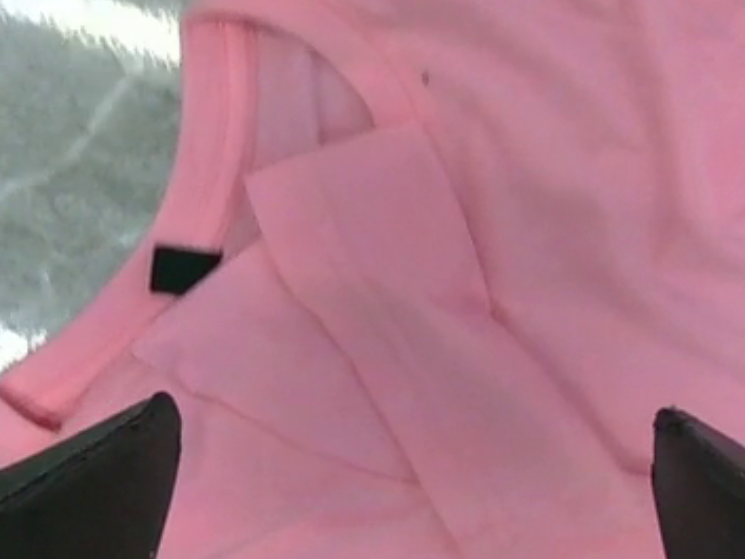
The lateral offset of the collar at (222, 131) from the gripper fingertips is 6.8 cm to the left.
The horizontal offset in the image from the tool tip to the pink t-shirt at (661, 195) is 8.4 cm to the right.
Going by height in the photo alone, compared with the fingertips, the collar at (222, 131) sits higher.
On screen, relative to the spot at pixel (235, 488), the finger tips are higher.
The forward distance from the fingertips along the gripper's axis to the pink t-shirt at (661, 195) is 15.2 cm.
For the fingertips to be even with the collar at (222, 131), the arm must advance 13.4 cm.
